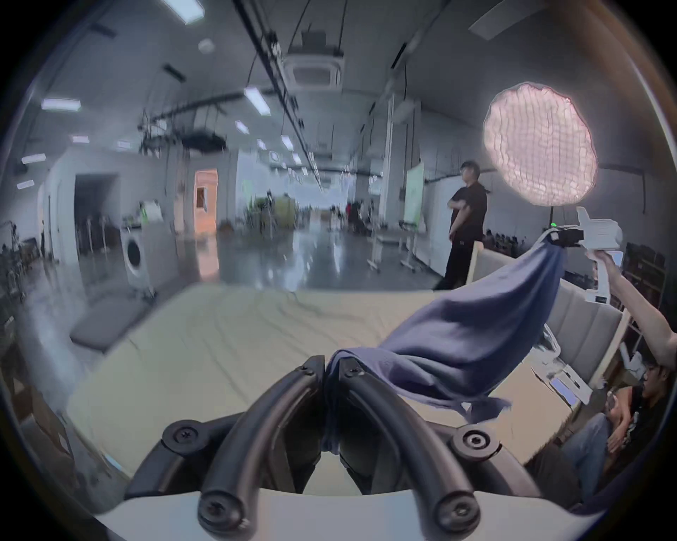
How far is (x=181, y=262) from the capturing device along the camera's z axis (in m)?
2.99

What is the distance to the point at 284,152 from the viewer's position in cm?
627.7

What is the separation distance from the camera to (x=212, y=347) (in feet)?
2.01

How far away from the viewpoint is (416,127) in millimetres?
5128

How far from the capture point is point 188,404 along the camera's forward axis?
365 mm

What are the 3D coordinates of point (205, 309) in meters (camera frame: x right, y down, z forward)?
(-0.668, 0.191, 0.853)

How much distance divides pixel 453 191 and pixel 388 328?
122.74 inches

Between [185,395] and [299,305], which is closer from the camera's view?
[185,395]

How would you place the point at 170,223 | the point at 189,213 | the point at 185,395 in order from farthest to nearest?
the point at 189,213, the point at 170,223, the point at 185,395

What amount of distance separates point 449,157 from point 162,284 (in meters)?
8.44

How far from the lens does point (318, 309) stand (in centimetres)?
100.8

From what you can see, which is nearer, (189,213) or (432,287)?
(432,287)

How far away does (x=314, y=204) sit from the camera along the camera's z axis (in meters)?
7.23

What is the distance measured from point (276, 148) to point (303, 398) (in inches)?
312.19

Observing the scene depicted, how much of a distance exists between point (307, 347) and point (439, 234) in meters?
3.49

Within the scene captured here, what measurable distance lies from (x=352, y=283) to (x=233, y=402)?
2.47m

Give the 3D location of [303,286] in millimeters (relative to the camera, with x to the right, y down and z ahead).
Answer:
(-473, 195, 2608)

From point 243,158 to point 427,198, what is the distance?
6.12 m

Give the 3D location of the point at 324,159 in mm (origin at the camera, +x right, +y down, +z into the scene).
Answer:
(-544, -4258, 6813)

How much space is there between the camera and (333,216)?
729.7cm

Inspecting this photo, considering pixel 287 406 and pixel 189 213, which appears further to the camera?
pixel 189 213

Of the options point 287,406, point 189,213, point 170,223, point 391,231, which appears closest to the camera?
point 287,406

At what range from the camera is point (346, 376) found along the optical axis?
82mm
